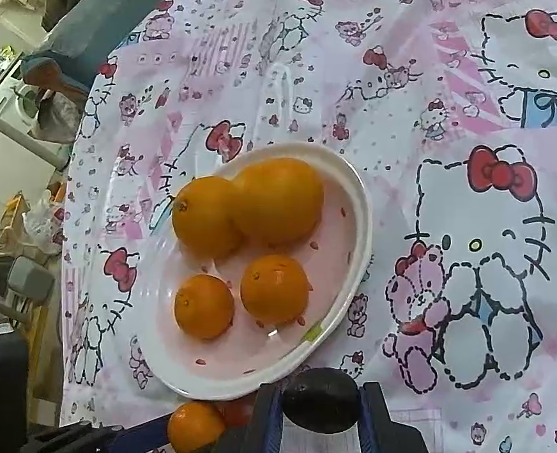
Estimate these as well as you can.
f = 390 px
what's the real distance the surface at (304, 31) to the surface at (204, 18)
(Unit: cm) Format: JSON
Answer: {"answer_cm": 24.5}
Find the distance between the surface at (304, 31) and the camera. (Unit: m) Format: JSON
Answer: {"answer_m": 0.367}
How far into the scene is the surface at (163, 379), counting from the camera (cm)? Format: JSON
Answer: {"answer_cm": 24.2}
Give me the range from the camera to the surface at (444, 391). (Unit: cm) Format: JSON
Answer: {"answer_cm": 16.4}
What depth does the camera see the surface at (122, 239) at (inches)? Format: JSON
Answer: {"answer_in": 14.7}
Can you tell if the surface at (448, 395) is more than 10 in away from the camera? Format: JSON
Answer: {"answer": false}
